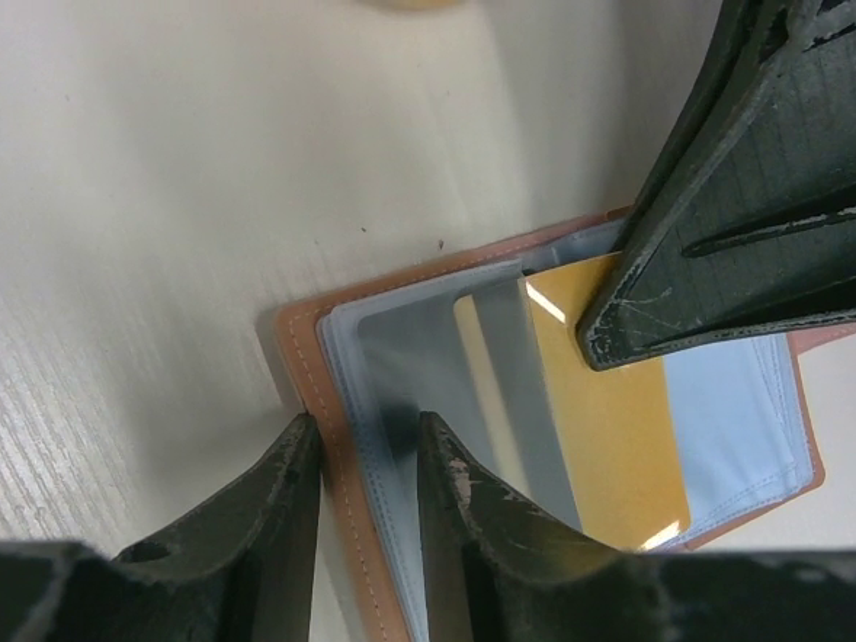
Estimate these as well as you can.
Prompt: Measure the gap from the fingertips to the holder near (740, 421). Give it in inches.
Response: 4.8 inches

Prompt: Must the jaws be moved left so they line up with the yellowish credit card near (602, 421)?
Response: No

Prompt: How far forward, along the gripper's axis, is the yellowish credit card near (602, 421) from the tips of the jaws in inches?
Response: 0.5 inches

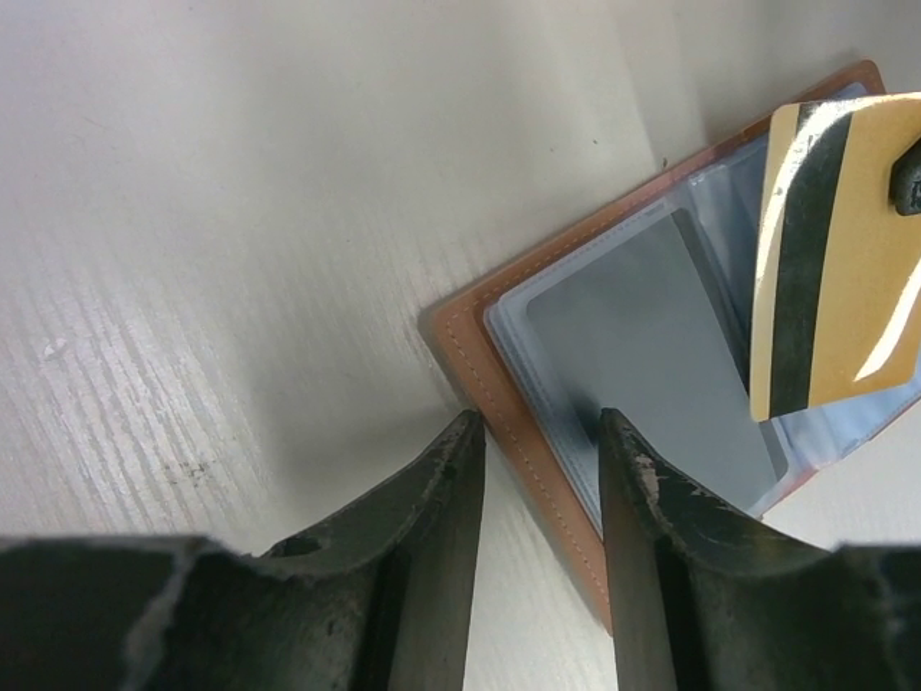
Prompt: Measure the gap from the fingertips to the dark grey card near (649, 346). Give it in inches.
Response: 1.4 inches

